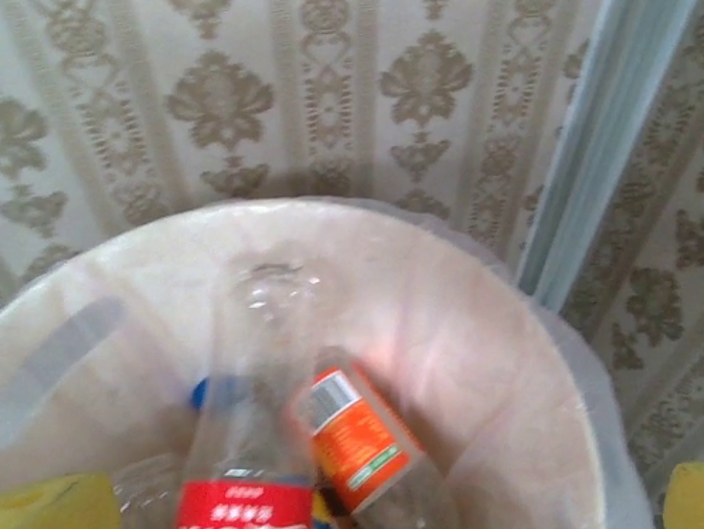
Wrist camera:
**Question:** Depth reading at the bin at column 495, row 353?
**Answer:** approximately 10.9 inches

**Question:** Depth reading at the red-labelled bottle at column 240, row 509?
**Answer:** approximately 9.2 inches

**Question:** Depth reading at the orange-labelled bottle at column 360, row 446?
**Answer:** approximately 12.7 inches

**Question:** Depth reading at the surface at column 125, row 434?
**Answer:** approximately 13.2 inches

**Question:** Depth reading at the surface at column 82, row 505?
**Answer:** approximately 3.4 inches

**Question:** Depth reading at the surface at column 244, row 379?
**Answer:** approximately 11.2 inches

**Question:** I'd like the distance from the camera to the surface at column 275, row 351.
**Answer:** approximately 12.0 inches

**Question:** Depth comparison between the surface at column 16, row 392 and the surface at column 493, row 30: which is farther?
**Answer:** the surface at column 493, row 30

